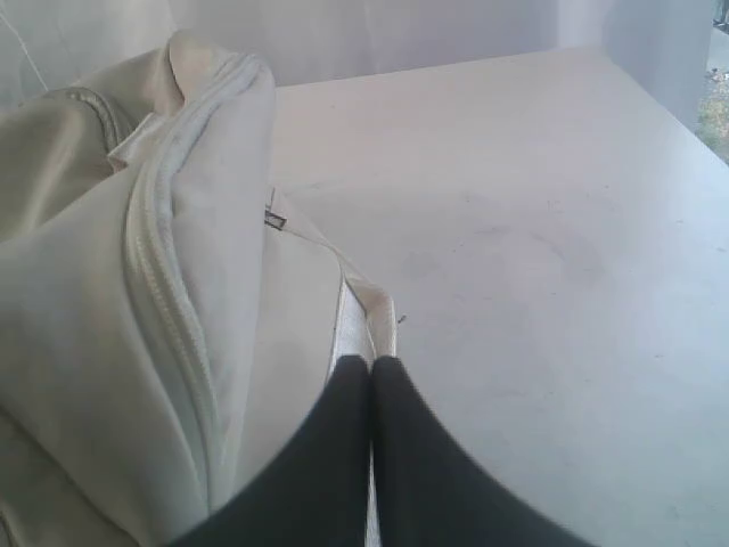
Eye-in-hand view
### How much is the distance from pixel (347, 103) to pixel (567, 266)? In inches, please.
14.4 inches

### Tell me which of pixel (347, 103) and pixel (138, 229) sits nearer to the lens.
pixel (138, 229)

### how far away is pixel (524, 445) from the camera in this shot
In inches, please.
10.8 inches

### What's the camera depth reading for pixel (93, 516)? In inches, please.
4.8 inches

